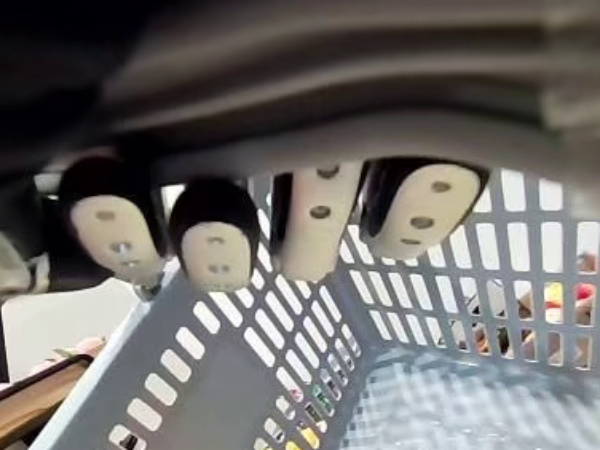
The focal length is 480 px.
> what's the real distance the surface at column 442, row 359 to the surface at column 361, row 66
0.301 m
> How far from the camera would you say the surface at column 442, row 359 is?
0.331 m
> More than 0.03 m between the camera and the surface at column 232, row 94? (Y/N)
Y
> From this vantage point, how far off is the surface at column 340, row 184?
0.078 m
